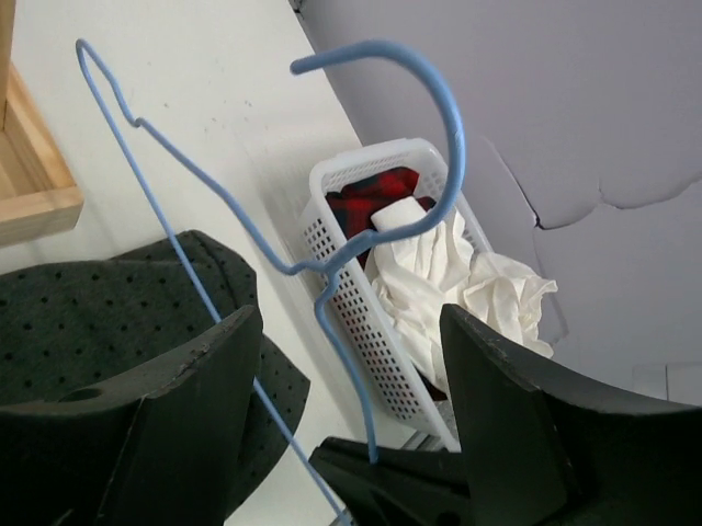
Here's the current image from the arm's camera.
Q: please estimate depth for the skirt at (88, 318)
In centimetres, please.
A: about 30.5 cm
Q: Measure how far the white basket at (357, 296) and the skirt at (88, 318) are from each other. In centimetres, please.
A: about 24.8 cm
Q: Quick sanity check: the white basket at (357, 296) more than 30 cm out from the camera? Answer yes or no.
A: yes
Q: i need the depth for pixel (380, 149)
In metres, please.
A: about 0.525 m
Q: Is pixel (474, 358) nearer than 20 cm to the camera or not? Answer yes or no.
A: yes
